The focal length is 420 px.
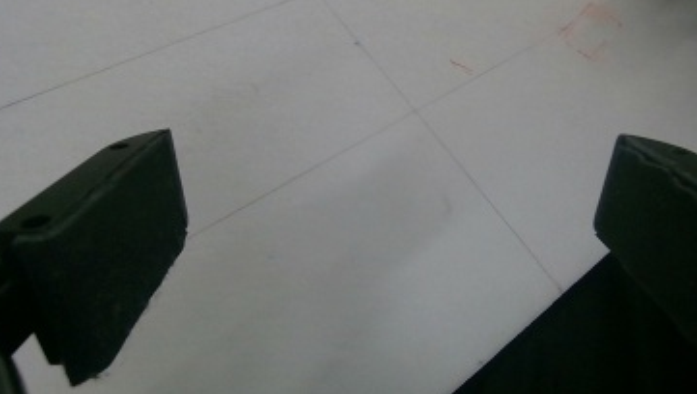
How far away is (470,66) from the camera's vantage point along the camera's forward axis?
0.223m

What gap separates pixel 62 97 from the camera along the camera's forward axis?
0.605 ft

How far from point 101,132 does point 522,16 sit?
0.233 metres

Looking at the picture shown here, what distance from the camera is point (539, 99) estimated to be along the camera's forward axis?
0.220 metres

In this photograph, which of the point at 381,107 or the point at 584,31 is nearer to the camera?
the point at 381,107

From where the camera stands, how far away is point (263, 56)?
207 mm

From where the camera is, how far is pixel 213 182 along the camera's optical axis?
0.178 metres

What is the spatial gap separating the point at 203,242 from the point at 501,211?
13.0 centimetres

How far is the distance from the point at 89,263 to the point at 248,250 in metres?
0.107

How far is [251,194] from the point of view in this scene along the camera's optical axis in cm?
17.8

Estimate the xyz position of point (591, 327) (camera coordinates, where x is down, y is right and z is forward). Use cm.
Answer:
(5.5, 10.3, 17.4)

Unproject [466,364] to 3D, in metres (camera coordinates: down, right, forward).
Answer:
(0.065, 0.046, 0.163)

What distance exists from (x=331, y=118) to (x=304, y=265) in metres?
0.071

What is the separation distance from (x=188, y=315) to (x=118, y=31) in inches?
5.56

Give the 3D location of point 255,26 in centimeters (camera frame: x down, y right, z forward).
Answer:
(-8.8, -4.8, 21.4)

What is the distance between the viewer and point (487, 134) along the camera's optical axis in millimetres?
207

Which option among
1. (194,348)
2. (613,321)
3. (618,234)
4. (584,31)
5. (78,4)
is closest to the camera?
(618,234)

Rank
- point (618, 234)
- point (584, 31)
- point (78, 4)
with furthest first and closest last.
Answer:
point (584, 31) > point (78, 4) > point (618, 234)

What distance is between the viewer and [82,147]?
0.177 m

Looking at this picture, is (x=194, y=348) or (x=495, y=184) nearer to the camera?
(x=194, y=348)

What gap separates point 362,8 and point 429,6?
40 mm

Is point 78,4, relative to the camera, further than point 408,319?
Yes

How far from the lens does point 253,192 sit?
179 mm
